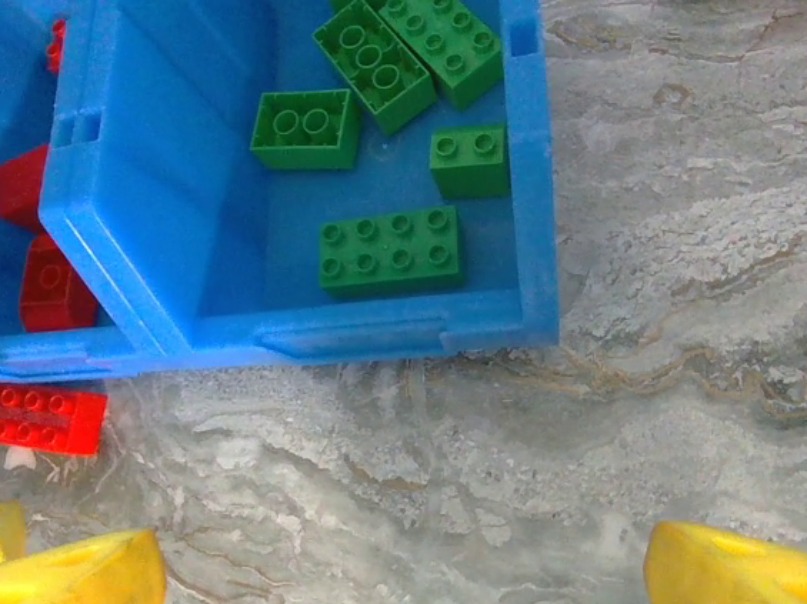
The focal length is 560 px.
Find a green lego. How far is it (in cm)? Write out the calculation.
Pixel: (306, 129)
Edge pixels: (254, 129), (359, 129)
Size in the image = 359 - 254 = 105 px
True size ≈ 5.3 cm
Distance from the camera = focal length × true size / size in the image = 560 × 5.3 / 105 = 28.3 cm
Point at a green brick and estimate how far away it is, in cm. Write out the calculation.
Pixel: (404, 250)
Edge pixels: (320, 260), (458, 246)
Size in the image = √((458 - 320)² + (260 - 246)²) = 139 px
True size ≈ 6.1 cm
Distance from the camera = focal length × true size / size in the image = 560 × 6.1 / 139 = 24.6 cm
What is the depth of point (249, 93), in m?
0.287
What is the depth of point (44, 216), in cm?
18.1
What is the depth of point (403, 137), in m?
0.278
